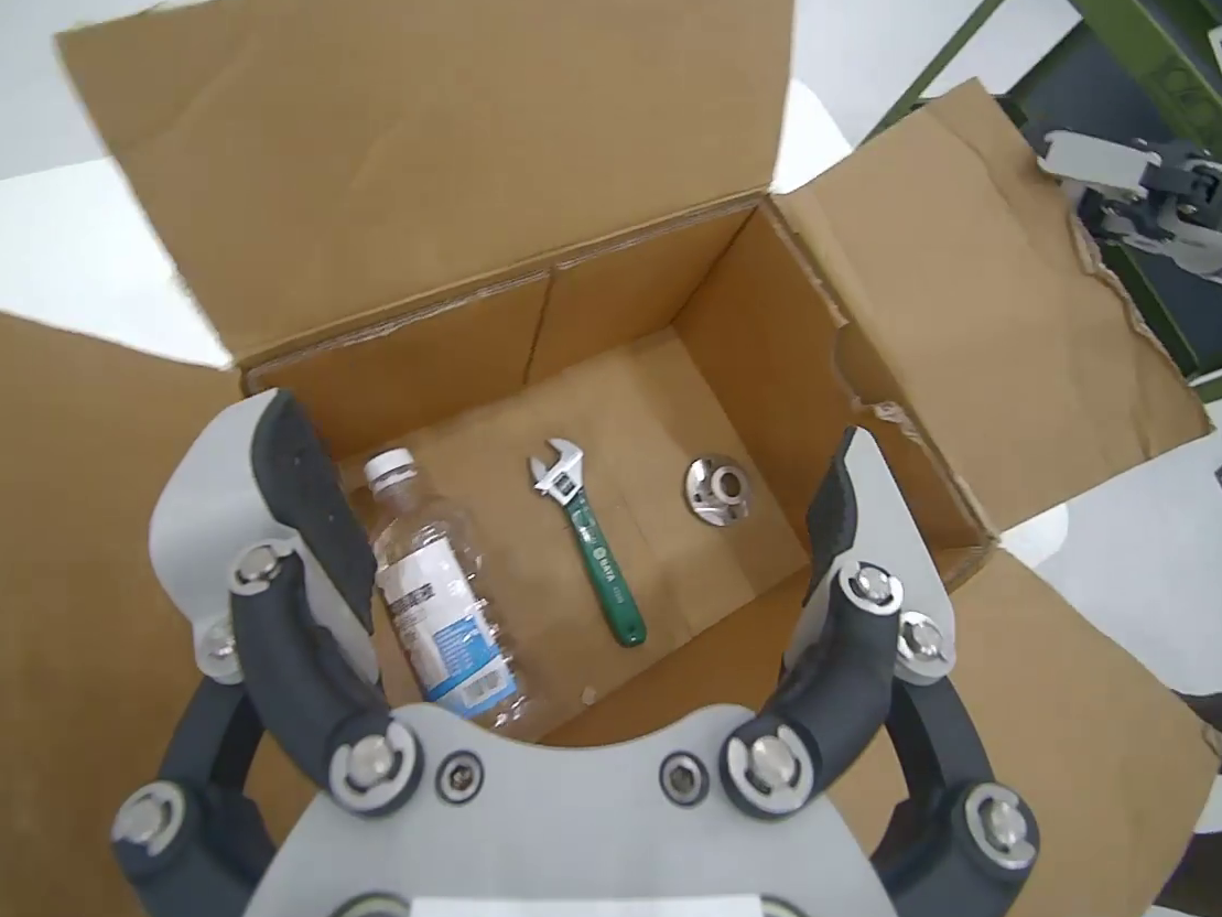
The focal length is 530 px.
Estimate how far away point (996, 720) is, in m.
0.200
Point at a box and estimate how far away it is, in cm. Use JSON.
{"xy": [466, 152], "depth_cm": 21.6}
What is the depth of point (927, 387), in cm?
28.0
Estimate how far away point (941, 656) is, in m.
0.077
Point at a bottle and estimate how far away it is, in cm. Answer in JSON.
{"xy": [435, 580], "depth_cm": 28.7}
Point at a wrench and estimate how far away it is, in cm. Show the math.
Location: (590, 541)
Endpoints: (555, 461), (621, 646)
Span in the image = sqrt((621 - 555)^2 + (646 - 461)^2) = 196 px
True span: about 13.3 cm
Distance from the camera = focal length * true span / span in the image = 530 * 13.3 / 196 = 36.0 cm
